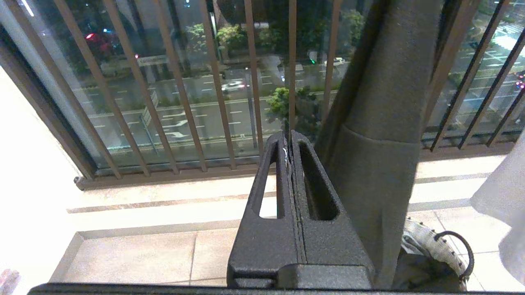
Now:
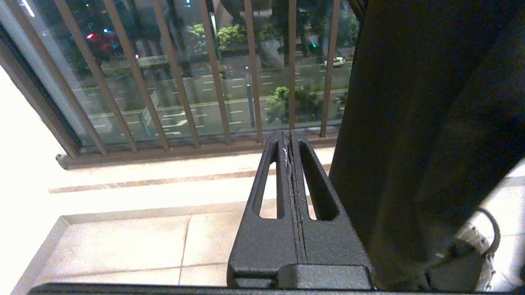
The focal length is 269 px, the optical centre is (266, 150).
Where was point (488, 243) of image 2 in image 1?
[464, 267]
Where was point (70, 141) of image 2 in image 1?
[86, 163]
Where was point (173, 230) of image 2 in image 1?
[181, 245]
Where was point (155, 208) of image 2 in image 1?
[165, 225]
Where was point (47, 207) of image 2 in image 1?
[65, 224]
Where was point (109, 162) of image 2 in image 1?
[122, 184]
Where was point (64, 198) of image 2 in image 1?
[80, 216]
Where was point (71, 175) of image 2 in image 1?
[88, 196]
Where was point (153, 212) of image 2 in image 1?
[162, 228]
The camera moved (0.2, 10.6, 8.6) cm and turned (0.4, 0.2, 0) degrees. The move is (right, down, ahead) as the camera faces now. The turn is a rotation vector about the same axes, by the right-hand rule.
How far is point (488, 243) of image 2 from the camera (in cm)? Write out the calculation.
Same point in image 1: (464, 267)
Lens distortion: small
Without the rotation = (464, 267) rotated by (-0.4, -0.2, 0) degrees = (463, 269)
Shift in y = 269 - 243 = 26 px
Pixels from centre = 269 - 150 = 119 px
Depth = (focal length * move down - pixels from centre * move ahead) / shift = (269 * 10.6 - 119 * 8.6) / 26 = (2851.4 - 1023.4) / 26 = 1828 / 26 = 70.3 cm
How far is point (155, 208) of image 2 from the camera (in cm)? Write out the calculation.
Same point in image 1: (165, 225)
Lens distortion: small
Without the rotation = (165, 225) rotated by (-0.4, -0.2, 0) degrees = (164, 227)
Shift in y = 227 - 208 = 19 px
Pixels from centre = 227 - 150 = 77 px
Depth = (focal length * move down - pixels from centre * move ahead) / shift = (269 * 10.6 - 77 * 8.6) / 19 = (2851.4 - 662.2) / 19 = 2189.2 / 19 = 115.2 cm
